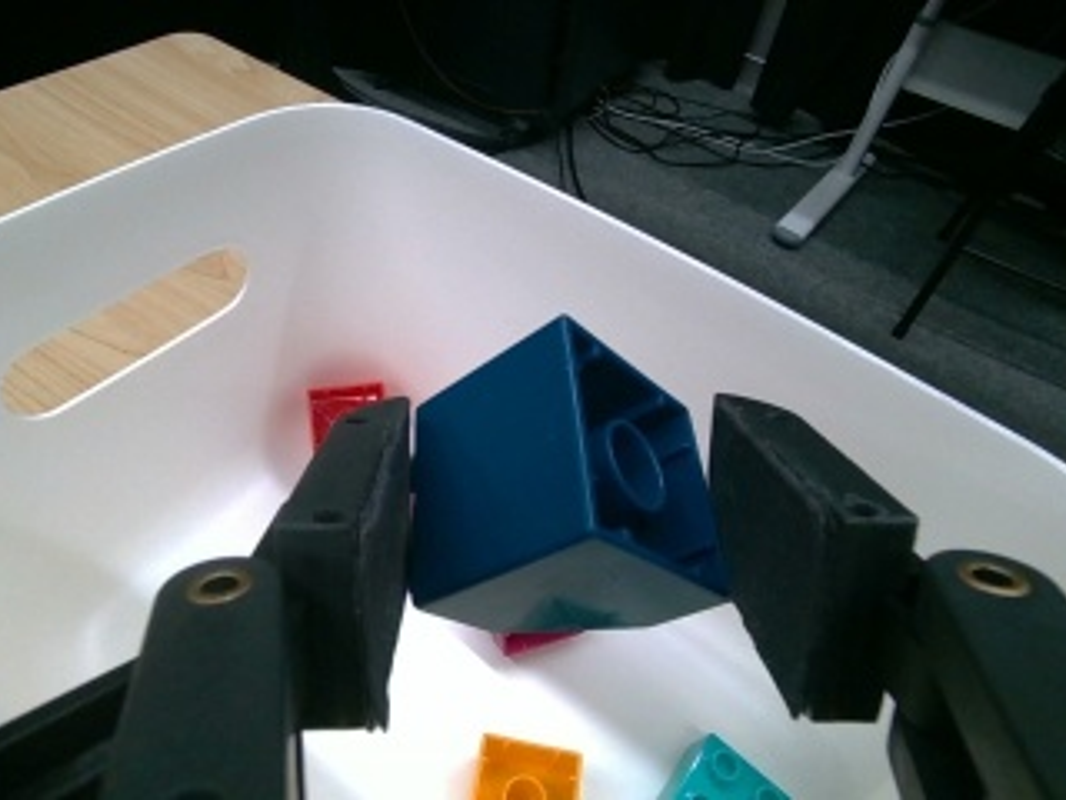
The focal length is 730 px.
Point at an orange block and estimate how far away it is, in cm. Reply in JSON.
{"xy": [534, 761], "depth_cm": 22.4}
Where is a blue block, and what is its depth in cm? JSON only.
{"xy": [564, 541], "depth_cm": 8.1}
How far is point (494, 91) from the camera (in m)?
1.581
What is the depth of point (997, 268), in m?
1.700
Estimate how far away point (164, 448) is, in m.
0.253
